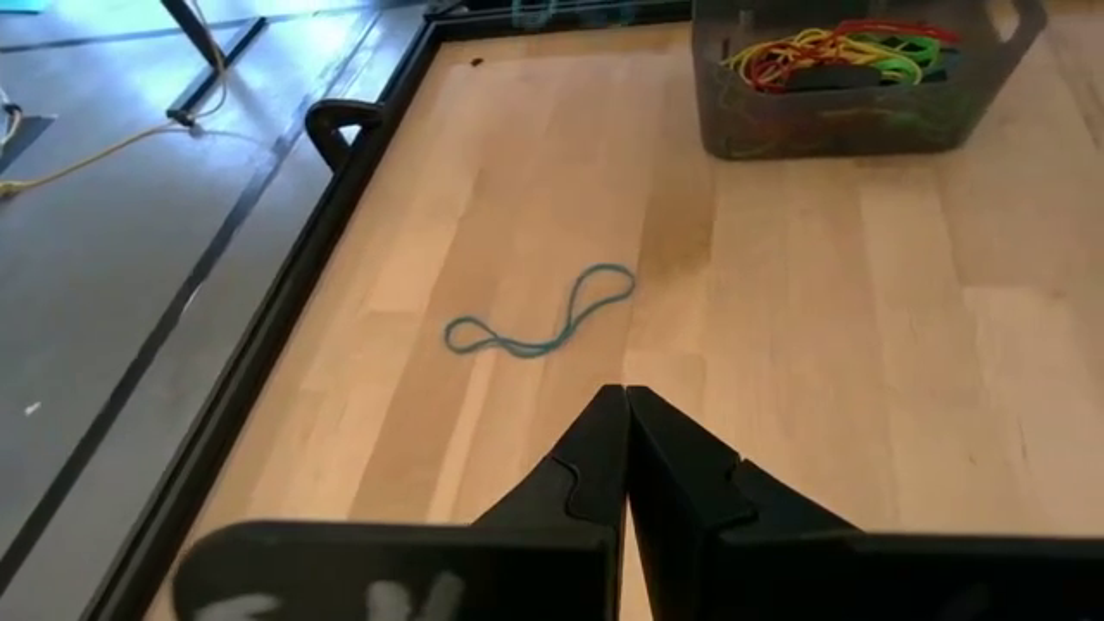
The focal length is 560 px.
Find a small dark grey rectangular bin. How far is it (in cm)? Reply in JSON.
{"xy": [903, 118], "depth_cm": 35.9}
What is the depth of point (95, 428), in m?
1.512
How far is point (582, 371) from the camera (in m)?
0.335
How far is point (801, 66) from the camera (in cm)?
39.6
